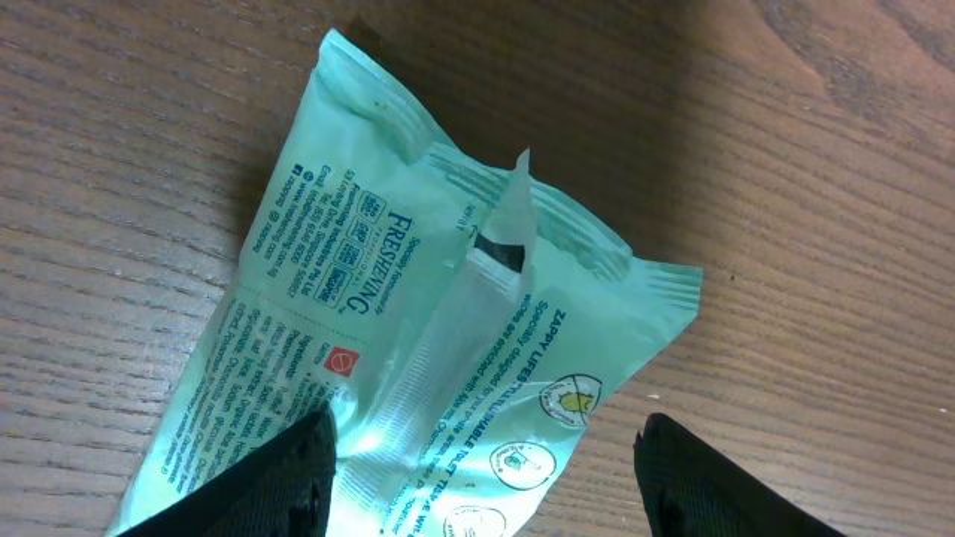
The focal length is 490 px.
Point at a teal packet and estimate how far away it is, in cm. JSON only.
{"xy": [442, 306], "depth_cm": 8.5}
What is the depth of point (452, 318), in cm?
8.5
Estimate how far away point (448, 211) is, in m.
0.086
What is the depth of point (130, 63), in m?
0.087
